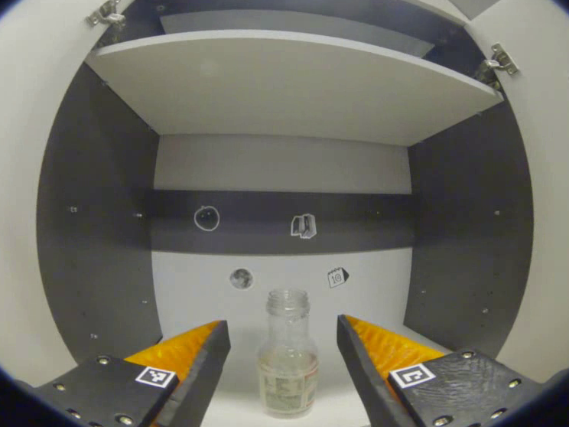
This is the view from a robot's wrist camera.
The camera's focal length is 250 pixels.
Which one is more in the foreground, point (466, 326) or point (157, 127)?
point (466, 326)
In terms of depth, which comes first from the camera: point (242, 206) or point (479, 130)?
point (479, 130)
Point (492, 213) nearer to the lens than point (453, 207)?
yes
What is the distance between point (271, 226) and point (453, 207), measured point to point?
about 0.315 m
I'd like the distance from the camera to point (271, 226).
about 0.417 m
